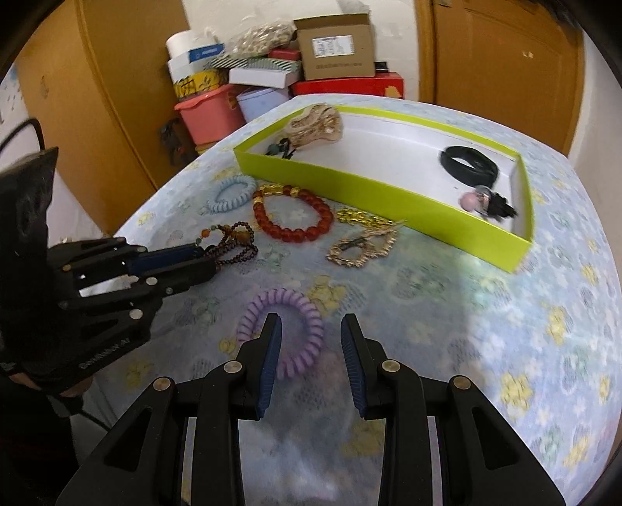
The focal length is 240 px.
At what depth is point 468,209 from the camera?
16.0 centimetres

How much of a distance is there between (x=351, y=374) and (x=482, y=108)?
1.12 meters

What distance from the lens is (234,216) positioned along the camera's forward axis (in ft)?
0.67

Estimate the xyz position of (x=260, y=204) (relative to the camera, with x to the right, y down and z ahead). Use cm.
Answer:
(-4.1, -4.9, 20.0)

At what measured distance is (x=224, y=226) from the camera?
0.19 metres

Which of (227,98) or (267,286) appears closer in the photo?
(267,286)

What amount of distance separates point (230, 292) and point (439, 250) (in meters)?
0.15

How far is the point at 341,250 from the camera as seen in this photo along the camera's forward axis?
160 mm

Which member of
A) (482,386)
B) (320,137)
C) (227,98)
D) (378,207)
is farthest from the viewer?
(227,98)

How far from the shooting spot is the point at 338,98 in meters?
0.39

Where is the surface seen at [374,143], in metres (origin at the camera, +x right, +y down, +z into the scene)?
(0.076, -0.137, 0.247)

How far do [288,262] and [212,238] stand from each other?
77 millimetres

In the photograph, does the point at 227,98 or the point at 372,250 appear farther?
the point at 227,98

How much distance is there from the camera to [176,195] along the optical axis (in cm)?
25.7

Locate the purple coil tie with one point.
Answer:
(288, 308)

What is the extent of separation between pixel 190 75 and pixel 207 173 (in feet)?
2.33

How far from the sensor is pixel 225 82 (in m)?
0.66

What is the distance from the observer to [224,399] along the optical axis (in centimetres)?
6.1
